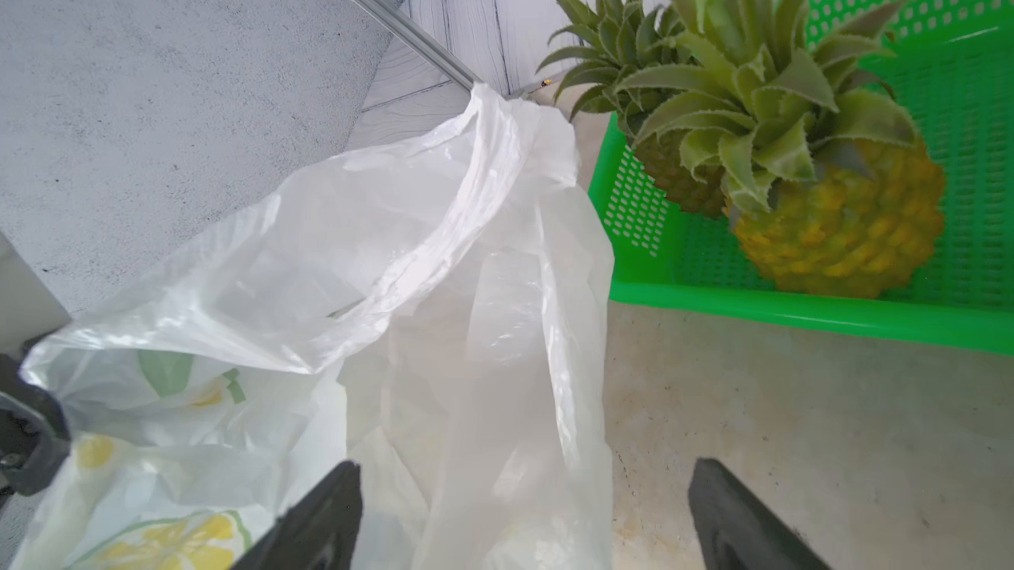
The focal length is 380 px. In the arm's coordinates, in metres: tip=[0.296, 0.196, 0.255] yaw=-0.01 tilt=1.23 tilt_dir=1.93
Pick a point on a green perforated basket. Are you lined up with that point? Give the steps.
Green perforated basket: at (985, 73)
Spot straight below the gripper: (813, 512)
Offset right in the image ≈ 0.179 m
Offset up in the image ≈ 0.219 m
Image right, in the arm's axes = (cos(yaw), sin(yaw)) = (cos(-0.01), sin(-0.01)) = (1.000, -0.010)
Image up, in the arm's axes = (-sin(yaw), cos(yaw)) = (0.010, 1.000)
Move = offset right × image right + offset up × image up = 0.179 × (1.000, -0.010) + 0.219 × (0.010, 1.000) = (0.181, 0.217) m
Target = tip + move = (0.296, 0.196) + (0.181, 0.217) = (0.477, 0.413) m
Length of the move = √(0.181² + 0.217²) = 0.283 m
Lined up (within 0.02 m)? 0.283 ≥ 0.02, so no
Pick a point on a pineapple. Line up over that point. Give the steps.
Pineapple: at (832, 182)
Spot straight below the gripper: (813, 512)
Offset right in the image ≈ 0.081 m
Offset up in the image ≈ 0.115 m
Image right, in the arm's axes = (cos(yaw), sin(yaw)) = (cos(-0.01), sin(-0.01)) = (1.000, -0.010)
Image up, in the arm's axes = (-sin(yaw), cos(yaw)) = (0.010, 1.000)
Move = offset right × image right + offset up × image up = 0.081 × (1.000, -0.010) + 0.115 × (0.010, 1.000) = (0.082, 0.114) m
Target = tip + move = (0.296, 0.196) + (0.082, 0.114) = (0.378, 0.310) m
Length of the move = √(0.082² + 0.114²) = 0.140 m
Already lined up (within 0.02 m)? 0.140 ≥ 0.02, so no
